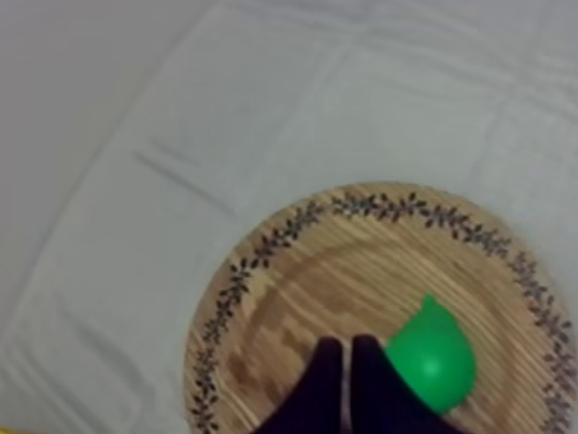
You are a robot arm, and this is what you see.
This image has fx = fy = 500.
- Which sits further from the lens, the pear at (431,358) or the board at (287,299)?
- The board is the more distant one.
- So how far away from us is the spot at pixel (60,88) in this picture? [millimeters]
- The spot at pixel (60,88) sits about 466 millimetres away.
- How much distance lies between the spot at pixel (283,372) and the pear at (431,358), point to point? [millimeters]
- Estimated: 135 millimetres.
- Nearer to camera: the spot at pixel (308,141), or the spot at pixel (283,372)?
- The spot at pixel (283,372) is closest.
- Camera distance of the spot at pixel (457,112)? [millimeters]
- Approximately 423 millimetres.
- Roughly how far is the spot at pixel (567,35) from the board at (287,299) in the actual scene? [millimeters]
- Around 377 millimetres.
